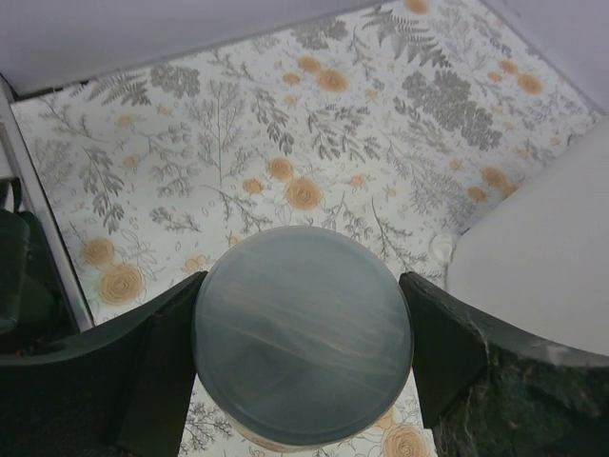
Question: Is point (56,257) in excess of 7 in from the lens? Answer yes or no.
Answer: Yes.

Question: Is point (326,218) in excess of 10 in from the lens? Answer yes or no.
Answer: Yes.

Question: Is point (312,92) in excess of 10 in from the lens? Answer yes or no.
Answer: Yes.

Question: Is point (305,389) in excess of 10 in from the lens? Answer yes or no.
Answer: No.

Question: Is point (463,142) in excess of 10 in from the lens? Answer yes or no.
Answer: Yes.

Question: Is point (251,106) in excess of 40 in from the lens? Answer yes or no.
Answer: No.

